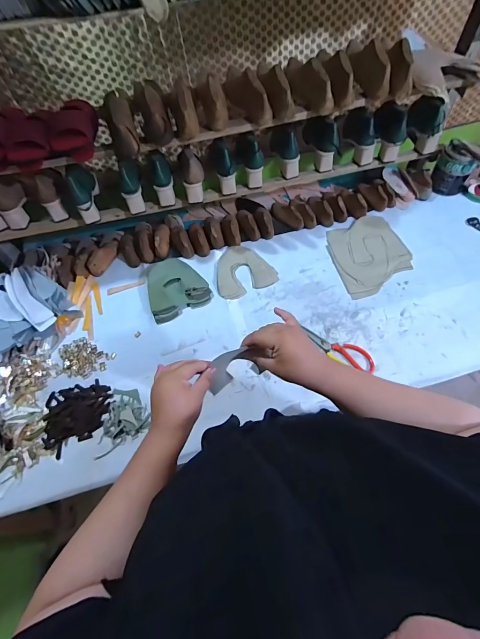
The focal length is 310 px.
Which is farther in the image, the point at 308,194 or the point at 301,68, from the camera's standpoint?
the point at 308,194

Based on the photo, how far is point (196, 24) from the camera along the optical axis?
0.88 meters

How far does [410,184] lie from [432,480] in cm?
105.4

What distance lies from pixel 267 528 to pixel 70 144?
0.84 meters

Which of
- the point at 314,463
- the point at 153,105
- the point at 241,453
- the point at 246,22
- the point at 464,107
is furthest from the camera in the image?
the point at 464,107

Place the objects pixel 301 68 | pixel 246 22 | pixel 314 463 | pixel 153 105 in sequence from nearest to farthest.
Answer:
pixel 314 463 → pixel 153 105 → pixel 301 68 → pixel 246 22

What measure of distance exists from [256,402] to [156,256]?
0.56 m

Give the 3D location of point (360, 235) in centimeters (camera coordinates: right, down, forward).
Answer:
(37.3, -26.2, 97.2)

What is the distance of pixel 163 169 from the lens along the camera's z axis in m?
0.90

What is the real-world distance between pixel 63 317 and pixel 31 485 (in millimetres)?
418

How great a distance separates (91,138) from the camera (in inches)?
29.67

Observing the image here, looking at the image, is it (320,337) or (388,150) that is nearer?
(320,337)

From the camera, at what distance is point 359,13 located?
94.2 cm

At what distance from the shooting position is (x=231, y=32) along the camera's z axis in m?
0.92

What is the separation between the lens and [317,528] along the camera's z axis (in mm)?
232

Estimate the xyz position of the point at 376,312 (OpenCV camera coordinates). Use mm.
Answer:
(366, -18, 841)

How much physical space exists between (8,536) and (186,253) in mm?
1145

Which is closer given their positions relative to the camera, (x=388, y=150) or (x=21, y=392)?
(x=21, y=392)

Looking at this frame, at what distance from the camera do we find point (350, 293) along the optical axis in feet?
2.90

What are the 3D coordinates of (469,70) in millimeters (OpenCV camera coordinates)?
(593, -643, 810)

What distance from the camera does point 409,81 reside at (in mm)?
773

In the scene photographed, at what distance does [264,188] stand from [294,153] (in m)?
0.13

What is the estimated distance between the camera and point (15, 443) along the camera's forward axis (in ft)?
2.32
